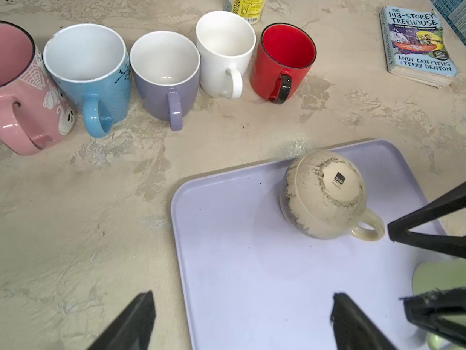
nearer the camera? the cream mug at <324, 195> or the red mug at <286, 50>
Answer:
The cream mug.
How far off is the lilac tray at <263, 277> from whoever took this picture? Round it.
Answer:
The lilac tray at <263, 277> sits about 12 inches away.
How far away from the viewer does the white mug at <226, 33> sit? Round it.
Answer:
Looks like 15 inches.
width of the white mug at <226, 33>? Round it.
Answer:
It's about 3 inches across.
